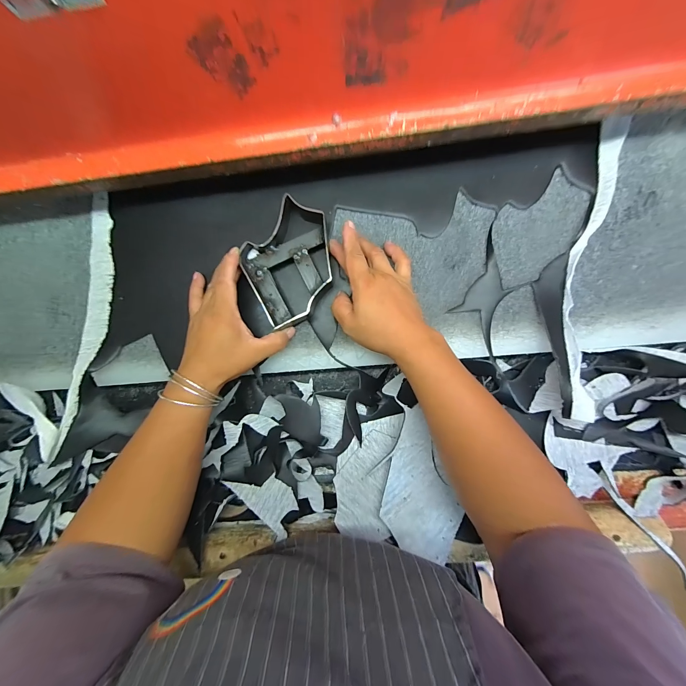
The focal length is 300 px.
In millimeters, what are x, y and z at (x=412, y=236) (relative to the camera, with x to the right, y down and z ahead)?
(85, -130, 365)

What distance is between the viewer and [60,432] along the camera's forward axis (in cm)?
35.9

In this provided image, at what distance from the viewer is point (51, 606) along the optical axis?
0.707ft

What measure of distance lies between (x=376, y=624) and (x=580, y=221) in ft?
1.439

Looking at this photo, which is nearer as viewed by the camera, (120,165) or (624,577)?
(624,577)

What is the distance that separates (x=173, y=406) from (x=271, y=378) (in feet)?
0.420

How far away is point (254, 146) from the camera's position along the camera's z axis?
309mm

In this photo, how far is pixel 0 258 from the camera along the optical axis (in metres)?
0.408

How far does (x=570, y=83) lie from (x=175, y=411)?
0.501 metres

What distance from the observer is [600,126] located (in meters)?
0.348

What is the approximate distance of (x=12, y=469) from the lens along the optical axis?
39.4 cm

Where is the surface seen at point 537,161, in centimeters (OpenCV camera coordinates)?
(23.0, -21.5, 35.4)

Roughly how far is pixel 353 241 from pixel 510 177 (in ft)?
0.683

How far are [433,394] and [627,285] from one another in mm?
268

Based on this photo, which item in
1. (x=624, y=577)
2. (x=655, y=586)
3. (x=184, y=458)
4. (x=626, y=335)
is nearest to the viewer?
(x=624, y=577)

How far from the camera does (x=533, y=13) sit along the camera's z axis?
8.76 inches

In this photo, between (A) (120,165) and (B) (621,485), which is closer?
(A) (120,165)

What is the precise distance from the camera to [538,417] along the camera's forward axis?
35.5cm

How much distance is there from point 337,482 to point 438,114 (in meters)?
0.410

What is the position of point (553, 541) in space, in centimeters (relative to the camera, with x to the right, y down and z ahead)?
(16.2, 15.2, 22.9)

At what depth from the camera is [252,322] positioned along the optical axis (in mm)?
372

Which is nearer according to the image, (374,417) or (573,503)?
(573,503)

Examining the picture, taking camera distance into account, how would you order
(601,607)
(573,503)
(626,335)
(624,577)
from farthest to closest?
(626,335)
(573,503)
(624,577)
(601,607)
